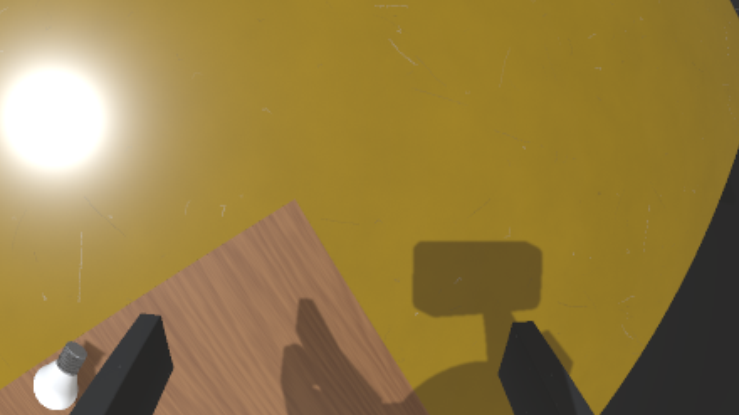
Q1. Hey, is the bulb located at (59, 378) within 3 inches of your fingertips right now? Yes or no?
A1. No

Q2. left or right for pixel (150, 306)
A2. Left

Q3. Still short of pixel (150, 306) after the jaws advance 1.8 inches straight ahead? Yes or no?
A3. Yes

